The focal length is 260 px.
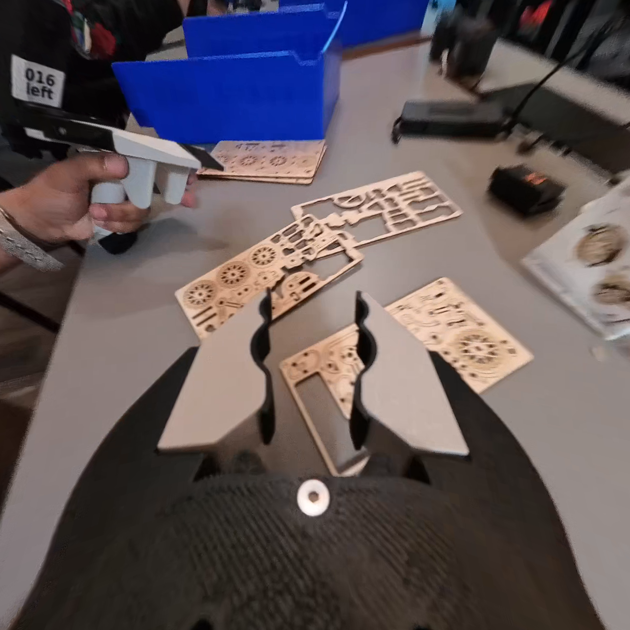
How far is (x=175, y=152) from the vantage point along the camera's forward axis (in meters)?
0.216

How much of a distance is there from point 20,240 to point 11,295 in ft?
5.181

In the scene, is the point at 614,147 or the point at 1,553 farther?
the point at 614,147

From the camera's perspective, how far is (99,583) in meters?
0.040

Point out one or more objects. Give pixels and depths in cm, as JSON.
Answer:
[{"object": "grey tabletop", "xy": [558, 433], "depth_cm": 16.7}, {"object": "mostly emptied sheet", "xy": [378, 208], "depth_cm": 29.9}, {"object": "blue bin", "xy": [232, 95], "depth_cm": 34.9}]

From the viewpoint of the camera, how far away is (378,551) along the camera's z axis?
4.3 centimetres

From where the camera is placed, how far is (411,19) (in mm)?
596

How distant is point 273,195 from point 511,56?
1.853 feet

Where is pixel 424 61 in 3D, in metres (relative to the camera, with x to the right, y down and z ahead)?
(0.218, -0.503, 0.525)

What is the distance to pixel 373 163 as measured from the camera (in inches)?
13.73

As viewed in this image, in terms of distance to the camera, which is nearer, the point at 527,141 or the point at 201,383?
the point at 201,383

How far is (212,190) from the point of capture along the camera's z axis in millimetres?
349

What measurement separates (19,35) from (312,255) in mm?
278

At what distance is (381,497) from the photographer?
5.0 centimetres

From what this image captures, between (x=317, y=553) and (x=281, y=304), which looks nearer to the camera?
(x=317, y=553)

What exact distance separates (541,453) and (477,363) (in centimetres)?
6.2

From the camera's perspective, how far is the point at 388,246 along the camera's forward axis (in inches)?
10.52

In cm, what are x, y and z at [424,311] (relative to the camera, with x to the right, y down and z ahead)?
(9.2, -0.3, 22.2)
